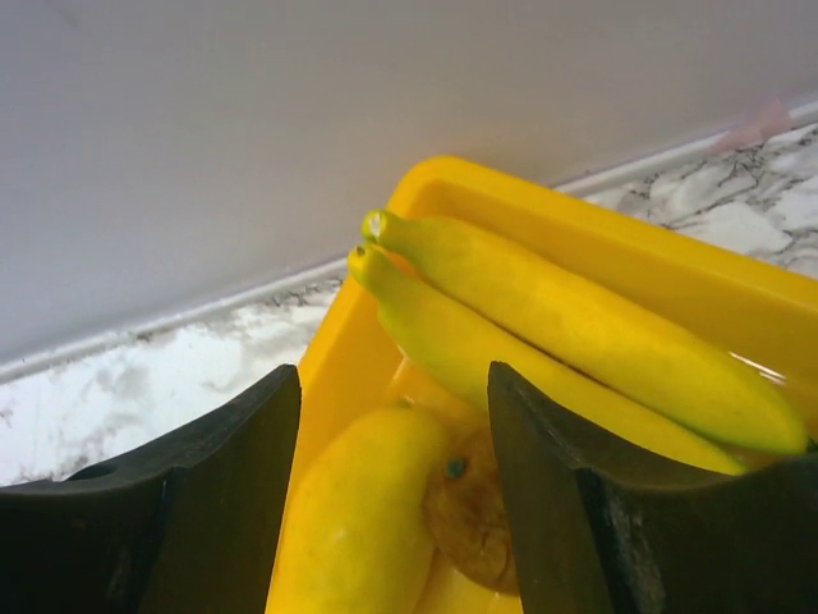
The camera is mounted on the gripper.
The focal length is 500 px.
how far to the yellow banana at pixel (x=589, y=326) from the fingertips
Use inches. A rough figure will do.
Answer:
roughly 3 in
